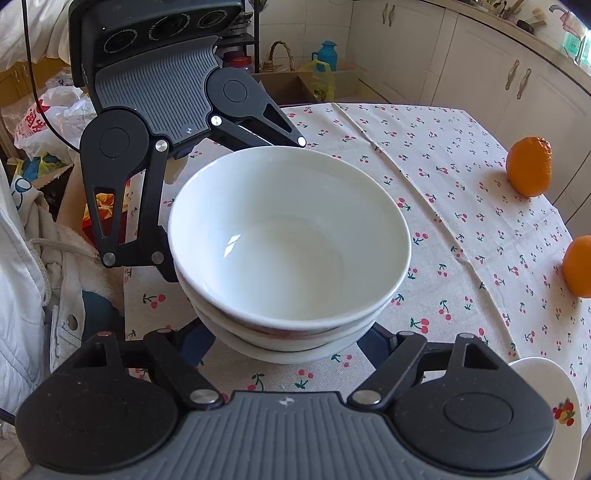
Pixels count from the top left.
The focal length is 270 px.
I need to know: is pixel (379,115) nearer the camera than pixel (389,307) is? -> No
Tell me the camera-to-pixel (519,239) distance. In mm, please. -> 246
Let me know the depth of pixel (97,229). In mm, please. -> 117
